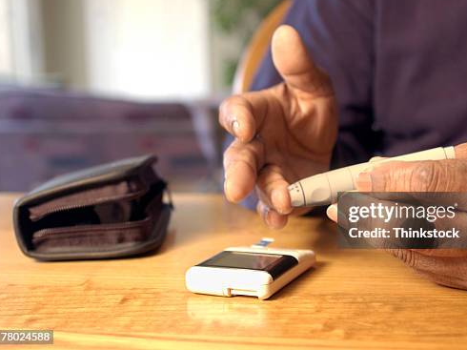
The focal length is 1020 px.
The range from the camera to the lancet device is 57.4 cm.
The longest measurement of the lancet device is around 9.6 cm.
